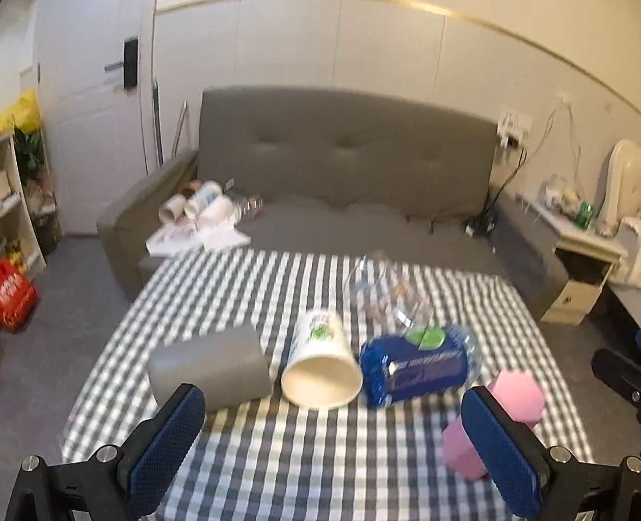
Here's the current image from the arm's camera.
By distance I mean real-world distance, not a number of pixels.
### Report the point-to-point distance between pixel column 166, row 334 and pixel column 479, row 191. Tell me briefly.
It comes to 1.191 m.

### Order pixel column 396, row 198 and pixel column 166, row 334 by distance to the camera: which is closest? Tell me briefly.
Looks like pixel column 166, row 334.

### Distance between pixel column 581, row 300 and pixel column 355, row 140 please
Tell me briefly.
roughly 1.244 m

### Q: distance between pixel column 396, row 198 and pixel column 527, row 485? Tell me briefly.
Just about 1.175 m.

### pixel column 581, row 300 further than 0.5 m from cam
yep

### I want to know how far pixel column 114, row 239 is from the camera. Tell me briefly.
The depth is 0.781 m.

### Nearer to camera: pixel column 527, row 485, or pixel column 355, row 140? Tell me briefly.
It looks like pixel column 527, row 485 is nearer.

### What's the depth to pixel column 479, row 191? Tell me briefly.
The depth is 1.121 m.

